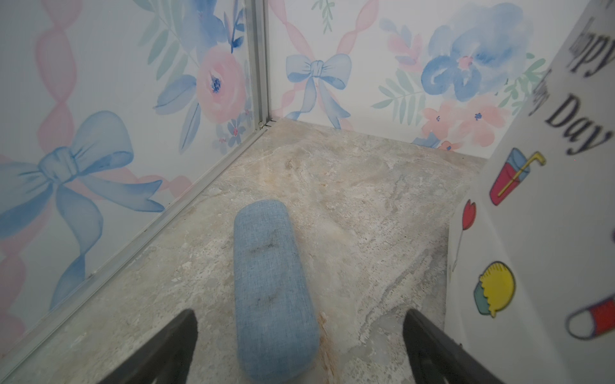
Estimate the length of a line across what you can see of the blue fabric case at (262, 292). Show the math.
Physical span ≈ 5.7 cm
Edge pixels: (234, 294), (308, 289)
Span in pixels = √((308 − 234)² + (294 − 289)²) = 74 px
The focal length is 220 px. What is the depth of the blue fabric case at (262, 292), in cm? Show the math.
Depth = focal length × physical span / span in pixels = 220 × 5.7 / 74 = 16.9 cm
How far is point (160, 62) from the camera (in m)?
0.275
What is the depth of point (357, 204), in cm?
29.4
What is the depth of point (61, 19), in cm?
18.2
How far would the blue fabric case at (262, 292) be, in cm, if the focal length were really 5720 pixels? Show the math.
Depth = focal length × physical span / span in pixels = 5720 × 5.7 / 74 = 440.6 cm
